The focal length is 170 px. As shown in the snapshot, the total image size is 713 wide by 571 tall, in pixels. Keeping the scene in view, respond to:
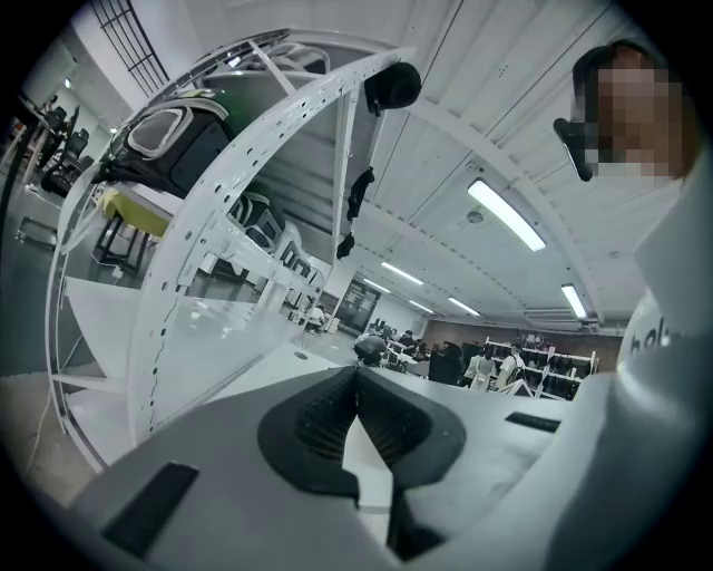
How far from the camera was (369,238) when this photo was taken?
4.035 meters

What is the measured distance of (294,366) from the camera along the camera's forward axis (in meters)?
0.493

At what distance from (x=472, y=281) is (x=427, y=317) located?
2.032m

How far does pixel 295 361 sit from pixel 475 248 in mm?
3169

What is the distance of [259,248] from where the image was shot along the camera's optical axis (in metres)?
0.289

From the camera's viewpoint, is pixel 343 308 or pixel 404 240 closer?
pixel 404 240

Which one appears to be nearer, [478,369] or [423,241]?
[423,241]

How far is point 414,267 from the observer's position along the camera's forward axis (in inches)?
168.95

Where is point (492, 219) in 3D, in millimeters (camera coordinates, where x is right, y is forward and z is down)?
(1868, 1797, -891)

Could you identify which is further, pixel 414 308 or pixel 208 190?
pixel 414 308

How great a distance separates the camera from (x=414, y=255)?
3.795 meters

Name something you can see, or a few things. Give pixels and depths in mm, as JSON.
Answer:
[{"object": "white perforated rack rail", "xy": [222, 212], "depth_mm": 162}]

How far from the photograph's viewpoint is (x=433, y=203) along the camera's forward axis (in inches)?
85.03

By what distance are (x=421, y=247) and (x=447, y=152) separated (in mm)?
2083

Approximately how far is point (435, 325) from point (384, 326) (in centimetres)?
170.4

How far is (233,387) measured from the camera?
255 millimetres

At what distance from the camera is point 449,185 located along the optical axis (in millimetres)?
1747

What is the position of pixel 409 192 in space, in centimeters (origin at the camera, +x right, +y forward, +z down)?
(80.3, 219.6, -135.1)
